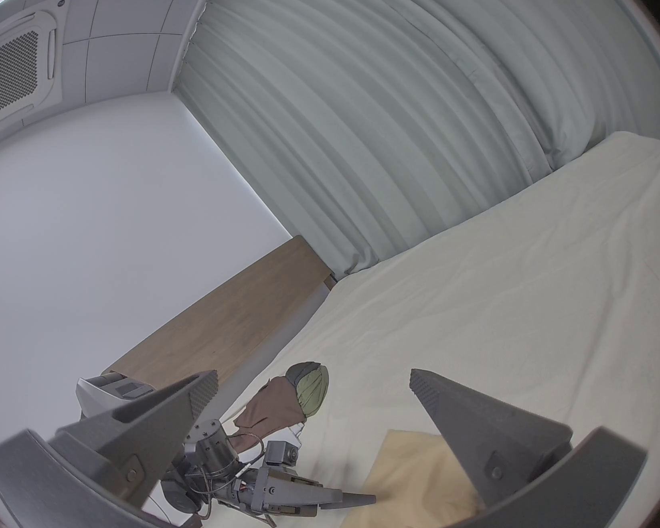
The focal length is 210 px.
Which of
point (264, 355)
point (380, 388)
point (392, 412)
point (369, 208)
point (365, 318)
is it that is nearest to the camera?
point (392, 412)

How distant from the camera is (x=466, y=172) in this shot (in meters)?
0.874

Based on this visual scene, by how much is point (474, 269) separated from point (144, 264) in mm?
1463

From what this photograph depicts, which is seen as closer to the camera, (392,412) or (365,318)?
(392,412)

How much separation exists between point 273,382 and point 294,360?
191 mm

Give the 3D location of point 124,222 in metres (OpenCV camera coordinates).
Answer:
(-1.160, -0.246, 0.846)

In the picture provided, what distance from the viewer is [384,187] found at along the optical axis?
1.117 m

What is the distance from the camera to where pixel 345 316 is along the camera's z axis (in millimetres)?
928

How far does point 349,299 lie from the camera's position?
109.7 centimetres

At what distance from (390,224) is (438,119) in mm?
623

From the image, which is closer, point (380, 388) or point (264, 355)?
point (380, 388)

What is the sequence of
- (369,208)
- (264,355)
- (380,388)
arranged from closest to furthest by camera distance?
(380,388), (264,355), (369,208)

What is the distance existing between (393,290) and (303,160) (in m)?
0.956

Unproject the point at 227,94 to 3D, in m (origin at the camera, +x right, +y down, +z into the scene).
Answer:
(-0.765, -1.326, 1.218)

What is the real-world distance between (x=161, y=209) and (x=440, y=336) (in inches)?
59.39

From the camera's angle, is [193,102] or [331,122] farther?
[193,102]

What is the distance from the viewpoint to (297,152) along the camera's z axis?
1.219 m

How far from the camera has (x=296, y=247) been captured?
58.75 inches

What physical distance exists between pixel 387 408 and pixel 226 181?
1670 millimetres

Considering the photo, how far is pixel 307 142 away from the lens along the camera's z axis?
1.192m

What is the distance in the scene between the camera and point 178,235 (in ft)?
3.423

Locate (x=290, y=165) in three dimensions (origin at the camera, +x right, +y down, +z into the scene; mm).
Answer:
(-256, -665, 1316)

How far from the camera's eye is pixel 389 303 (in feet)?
2.560
